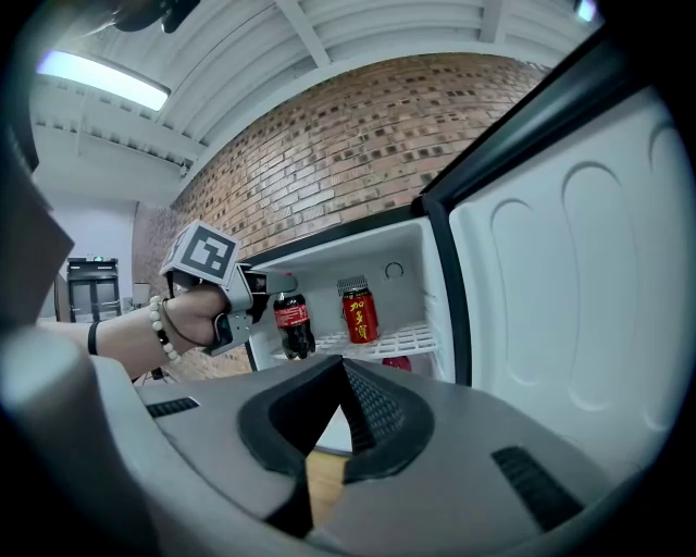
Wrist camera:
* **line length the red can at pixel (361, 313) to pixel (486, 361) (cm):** 22.3
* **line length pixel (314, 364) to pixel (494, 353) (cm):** 15.6
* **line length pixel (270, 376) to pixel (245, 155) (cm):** 135.4
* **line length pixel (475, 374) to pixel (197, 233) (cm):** 33.4
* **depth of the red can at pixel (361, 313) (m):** 0.314
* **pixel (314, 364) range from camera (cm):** 8.8
